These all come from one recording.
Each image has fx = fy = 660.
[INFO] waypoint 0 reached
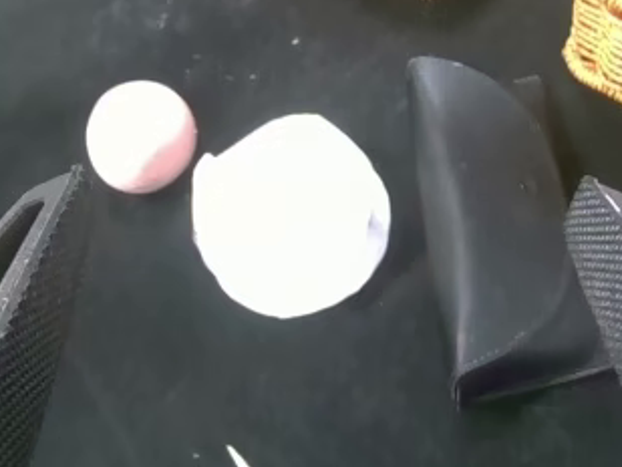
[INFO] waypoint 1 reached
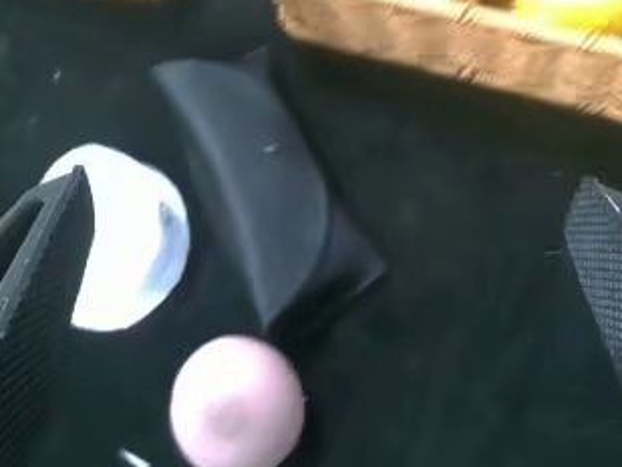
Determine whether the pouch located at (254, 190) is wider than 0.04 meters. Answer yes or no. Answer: Yes.
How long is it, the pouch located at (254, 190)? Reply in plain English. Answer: At its longest, the pouch located at (254, 190) measures roughly 0.160 meters.
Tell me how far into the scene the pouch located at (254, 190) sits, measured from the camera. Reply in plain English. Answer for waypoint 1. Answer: In camera coordinates, the pouch located at (254, 190) has a depth of 0.347 meters.
